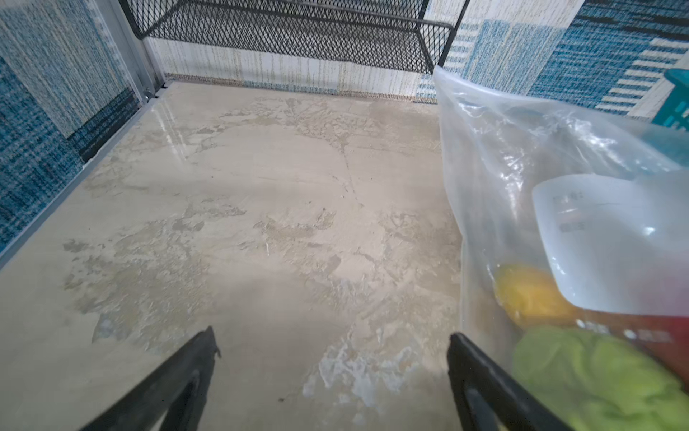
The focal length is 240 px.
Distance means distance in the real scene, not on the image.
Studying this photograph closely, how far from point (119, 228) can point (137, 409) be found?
0.191m

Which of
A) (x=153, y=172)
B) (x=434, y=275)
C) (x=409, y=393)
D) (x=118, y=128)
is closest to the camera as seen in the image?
(x=409, y=393)

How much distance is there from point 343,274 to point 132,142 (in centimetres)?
27.2

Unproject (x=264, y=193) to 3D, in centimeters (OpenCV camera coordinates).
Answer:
(-6.7, -1.4, 23.9)

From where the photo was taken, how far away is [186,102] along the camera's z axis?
1.085 ft

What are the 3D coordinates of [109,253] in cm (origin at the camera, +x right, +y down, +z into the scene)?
(-17.2, 3.3, 18.7)

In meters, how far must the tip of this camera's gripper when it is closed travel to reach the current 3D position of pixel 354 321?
0.082

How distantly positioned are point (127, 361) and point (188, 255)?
6.9cm

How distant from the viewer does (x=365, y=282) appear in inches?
7.48

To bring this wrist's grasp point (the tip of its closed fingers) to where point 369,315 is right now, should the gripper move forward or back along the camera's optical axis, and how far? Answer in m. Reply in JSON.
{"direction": "forward", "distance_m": 0.080}

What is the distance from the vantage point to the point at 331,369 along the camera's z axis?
0.152 meters

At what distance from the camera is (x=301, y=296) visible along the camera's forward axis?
0.179 metres

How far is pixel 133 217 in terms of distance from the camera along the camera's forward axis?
0.209 metres

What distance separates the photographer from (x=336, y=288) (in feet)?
0.606

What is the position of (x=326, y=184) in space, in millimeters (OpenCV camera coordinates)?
(-6, -23, 254)

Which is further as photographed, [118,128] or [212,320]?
[118,128]

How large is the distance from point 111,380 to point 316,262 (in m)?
0.139

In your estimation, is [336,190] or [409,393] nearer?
[409,393]

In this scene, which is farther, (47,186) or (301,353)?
(47,186)

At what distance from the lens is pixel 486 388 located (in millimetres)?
74

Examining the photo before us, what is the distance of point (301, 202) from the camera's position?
0.774 ft

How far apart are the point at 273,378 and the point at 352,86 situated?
1.299 feet

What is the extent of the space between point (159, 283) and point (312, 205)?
0.132 meters

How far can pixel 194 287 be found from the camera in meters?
0.176

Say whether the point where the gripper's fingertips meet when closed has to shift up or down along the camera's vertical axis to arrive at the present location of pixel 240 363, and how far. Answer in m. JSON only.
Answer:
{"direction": "down", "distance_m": 0.039}

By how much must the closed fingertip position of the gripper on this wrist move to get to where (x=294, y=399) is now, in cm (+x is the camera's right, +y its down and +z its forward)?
(-2.1, 5.4, 4.7)

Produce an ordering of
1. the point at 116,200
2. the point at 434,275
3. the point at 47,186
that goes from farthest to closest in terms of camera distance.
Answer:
the point at 47,186, the point at 116,200, the point at 434,275
